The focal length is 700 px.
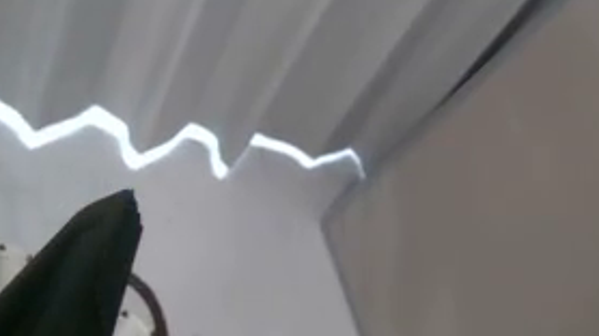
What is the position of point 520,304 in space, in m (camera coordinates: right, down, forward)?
(0.378, 0.234, 1.155)

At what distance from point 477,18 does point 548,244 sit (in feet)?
1.673

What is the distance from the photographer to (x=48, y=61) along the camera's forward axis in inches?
50.57

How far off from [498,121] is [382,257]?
0.374 m

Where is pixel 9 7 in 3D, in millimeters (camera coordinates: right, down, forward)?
(-470, -259, 1189)

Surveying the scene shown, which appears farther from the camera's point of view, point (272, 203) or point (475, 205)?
point (272, 203)

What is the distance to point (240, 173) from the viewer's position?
1.545m

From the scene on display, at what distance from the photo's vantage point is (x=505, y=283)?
46.63 inches

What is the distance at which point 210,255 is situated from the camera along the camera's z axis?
139.7 cm

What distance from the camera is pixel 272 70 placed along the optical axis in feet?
4.768

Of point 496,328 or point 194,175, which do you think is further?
point 194,175

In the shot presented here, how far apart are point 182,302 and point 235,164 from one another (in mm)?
362

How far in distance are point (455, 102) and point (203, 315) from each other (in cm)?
63.1

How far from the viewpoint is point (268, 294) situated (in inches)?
55.26

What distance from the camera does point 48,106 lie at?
4.476 ft

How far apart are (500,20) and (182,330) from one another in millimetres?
851

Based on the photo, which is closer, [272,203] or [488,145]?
[488,145]

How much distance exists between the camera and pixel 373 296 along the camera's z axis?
1430mm

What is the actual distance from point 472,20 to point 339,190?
485mm

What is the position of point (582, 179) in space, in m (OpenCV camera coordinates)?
(0.458, 0.019, 1.098)

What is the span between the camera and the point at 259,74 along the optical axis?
1.456 m
